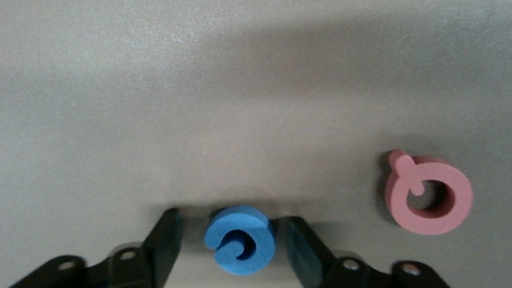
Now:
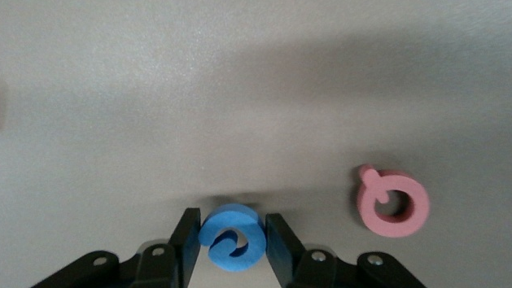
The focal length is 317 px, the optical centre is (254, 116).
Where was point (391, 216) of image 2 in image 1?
[426, 209]
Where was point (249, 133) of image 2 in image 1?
[255, 119]
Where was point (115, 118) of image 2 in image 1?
[92, 107]
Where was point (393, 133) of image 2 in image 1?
[429, 112]
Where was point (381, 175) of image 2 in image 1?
[416, 162]
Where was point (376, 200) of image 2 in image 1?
[409, 192]
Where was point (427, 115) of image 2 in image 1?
[470, 90]
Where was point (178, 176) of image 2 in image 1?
[172, 174]
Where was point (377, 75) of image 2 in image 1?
[409, 43]
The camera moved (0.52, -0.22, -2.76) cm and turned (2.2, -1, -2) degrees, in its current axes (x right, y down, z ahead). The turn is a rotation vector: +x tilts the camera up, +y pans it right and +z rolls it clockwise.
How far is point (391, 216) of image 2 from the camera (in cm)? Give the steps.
In image 1: (426, 209)
Lens distortion: small
Without the rotation = (426, 209) rotated by (-2.2, 1, 2) degrees = (432, 230)
Disparity in x = 432 − 391 = 41 px
Pixels from centre = 432 − 254 = 178 px
Depth = (focal length × move right − pixels from centre × move ahead) / disparity = (317 × 0.52 − 178 × (-2.76)) / 41 = (164.84 − (-491.28)) / 41 = 656.12 / 41 = 16.0 cm
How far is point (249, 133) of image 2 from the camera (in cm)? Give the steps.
In image 1: (255, 119)
Lens distortion: small
Without the rotation = (255, 119) rotated by (-2.2, 1, 2) degrees = (260, 131)
Disparity in x = 260 − 249 = 11 px
Pixels from centre = 260 − 254 = 6 px
Depth = (focal length × move right − pixels from centre × move ahead) / disparity = (317 × 0.52 − 6 × (-2.76)) / 11 = (164.84 − (-16.56)) / 11 = 181.4 / 11 = 16.5 cm
